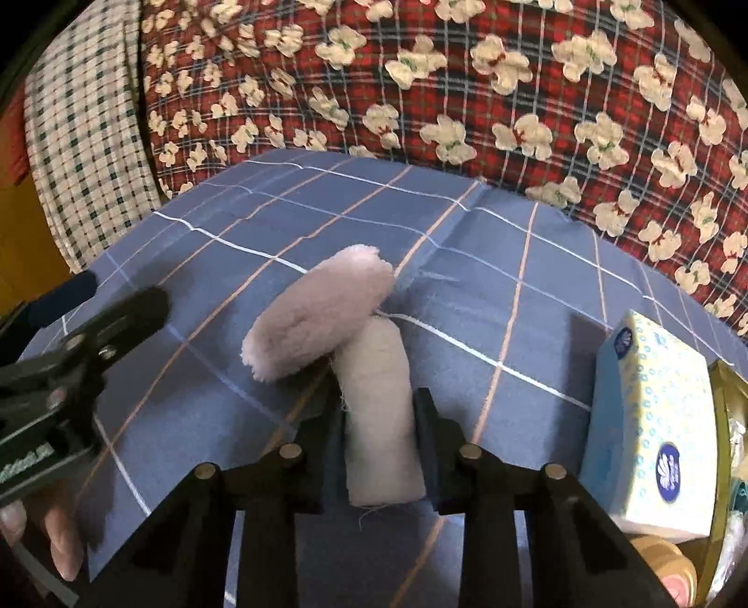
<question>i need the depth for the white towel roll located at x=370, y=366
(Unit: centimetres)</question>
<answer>11.2 cm</answer>
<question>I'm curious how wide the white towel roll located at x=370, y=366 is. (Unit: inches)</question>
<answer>1.0 in</answer>
